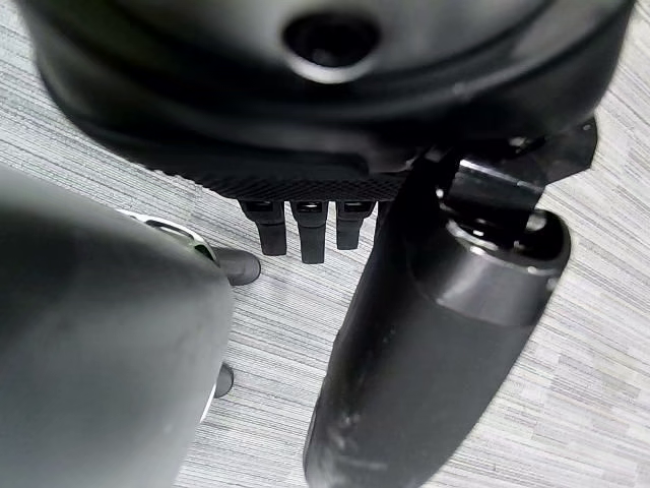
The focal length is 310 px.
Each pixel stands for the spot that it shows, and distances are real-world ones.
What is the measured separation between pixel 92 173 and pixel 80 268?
531 mm

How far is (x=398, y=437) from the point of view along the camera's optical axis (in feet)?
0.233

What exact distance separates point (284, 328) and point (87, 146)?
46.3 centimetres

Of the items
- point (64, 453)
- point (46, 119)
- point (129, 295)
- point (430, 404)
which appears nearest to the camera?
point (430, 404)

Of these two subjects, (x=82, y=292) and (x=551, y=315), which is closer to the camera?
(x=82, y=292)

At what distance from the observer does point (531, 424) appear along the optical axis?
78.6cm

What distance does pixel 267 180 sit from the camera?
80mm

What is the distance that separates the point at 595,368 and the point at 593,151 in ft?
3.624

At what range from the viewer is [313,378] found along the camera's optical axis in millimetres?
630

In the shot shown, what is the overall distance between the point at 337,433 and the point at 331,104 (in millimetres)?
74

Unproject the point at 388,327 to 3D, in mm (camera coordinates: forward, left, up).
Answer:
(62, -10, -15)

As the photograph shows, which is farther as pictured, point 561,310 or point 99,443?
point 561,310

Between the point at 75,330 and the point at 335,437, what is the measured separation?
106mm

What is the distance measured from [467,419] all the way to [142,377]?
152 mm

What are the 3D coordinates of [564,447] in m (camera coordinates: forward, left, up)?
(0.837, -0.616, -0.528)

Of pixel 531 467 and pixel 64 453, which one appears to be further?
pixel 531 467

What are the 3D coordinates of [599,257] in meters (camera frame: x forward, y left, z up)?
(0.836, -0.709, -0.006)

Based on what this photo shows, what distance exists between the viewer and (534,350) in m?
0.770

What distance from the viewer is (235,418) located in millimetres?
589

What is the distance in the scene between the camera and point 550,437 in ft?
2.672

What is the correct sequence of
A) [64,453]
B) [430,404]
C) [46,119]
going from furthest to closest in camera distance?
[46,119]
[64,453]
[430,404]

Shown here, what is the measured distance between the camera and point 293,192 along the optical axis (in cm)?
9.0

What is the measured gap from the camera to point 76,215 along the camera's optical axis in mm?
129
